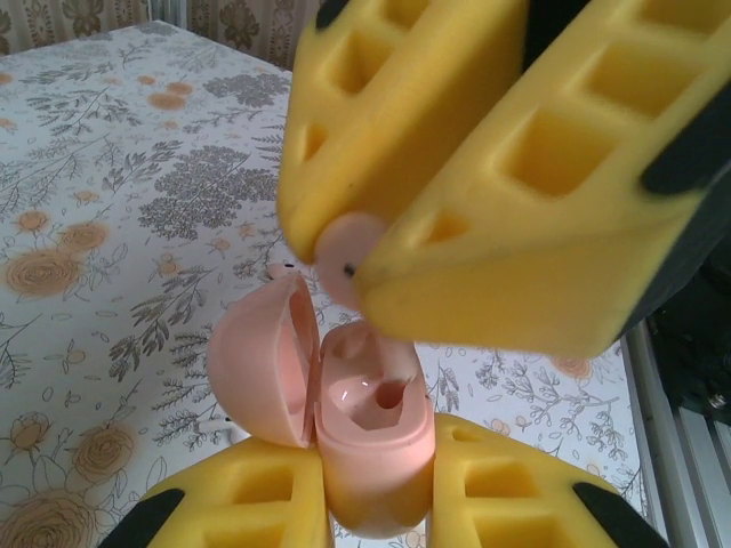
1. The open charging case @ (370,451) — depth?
6.7 cm
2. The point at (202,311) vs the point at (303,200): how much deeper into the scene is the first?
24.3 cm
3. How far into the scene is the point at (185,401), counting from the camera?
26.1 cm
